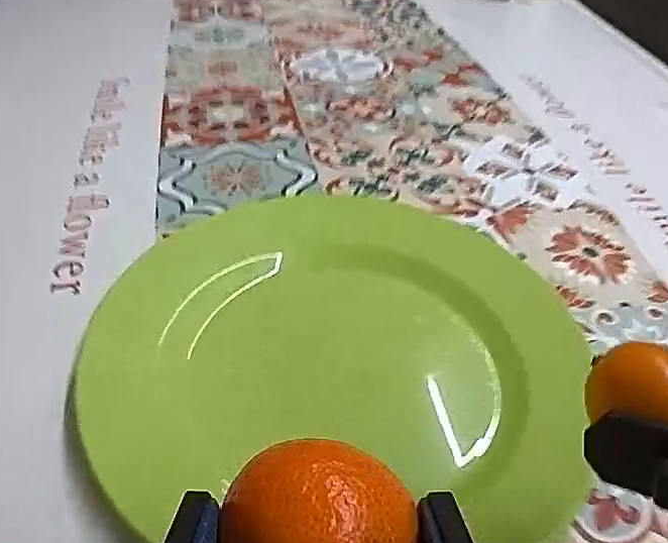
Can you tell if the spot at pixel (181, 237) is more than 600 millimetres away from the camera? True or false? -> false
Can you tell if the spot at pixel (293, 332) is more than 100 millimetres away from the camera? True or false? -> true
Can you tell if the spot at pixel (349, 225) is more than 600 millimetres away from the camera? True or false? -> false
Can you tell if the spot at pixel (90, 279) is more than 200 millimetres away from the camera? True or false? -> true
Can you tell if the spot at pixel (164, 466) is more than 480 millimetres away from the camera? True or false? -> false
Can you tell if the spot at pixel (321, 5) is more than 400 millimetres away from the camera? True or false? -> true
